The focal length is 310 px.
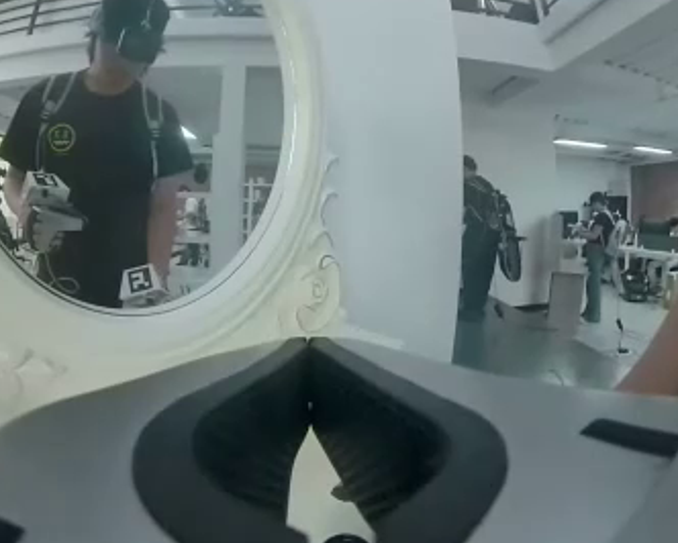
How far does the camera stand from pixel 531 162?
4082 mm

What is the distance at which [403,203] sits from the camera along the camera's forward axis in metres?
0.888

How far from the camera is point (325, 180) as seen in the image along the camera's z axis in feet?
1.691

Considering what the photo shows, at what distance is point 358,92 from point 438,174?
0.349 meters

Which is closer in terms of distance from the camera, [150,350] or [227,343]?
[150,350]

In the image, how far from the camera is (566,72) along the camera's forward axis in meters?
2.550

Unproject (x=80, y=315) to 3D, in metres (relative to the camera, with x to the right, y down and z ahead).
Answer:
(-0.271, 0.062, 0.271)

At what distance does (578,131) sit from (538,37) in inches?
97.92

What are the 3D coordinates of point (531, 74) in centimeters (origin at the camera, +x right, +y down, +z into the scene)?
(224.8, -204.3, 273.4)

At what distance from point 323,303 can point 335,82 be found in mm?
614

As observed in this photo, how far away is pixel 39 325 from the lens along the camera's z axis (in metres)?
0.227

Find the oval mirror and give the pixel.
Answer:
(123, 103)

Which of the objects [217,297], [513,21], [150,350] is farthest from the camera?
[513,21]

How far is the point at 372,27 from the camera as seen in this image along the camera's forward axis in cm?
74.9

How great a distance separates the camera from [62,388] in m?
0.260

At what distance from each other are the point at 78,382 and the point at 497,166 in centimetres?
472.2

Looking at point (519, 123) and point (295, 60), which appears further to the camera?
point (519, 123)

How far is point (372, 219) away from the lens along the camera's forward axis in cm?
86.9
